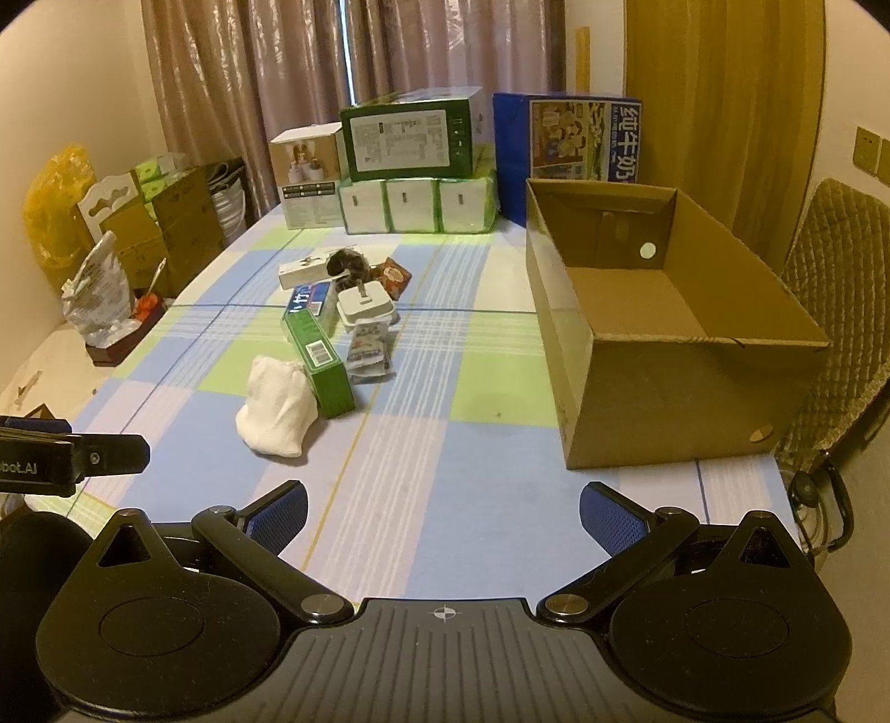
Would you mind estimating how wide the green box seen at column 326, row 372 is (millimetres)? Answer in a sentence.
The green box seen at column 326, row 372 is approximately 31 mm in width.

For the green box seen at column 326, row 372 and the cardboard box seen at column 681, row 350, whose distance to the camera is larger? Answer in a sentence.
Of the green box seen at column 326, row 372 and the cardboard box seen at column 681, row 350, the one sitting further away is the green box.

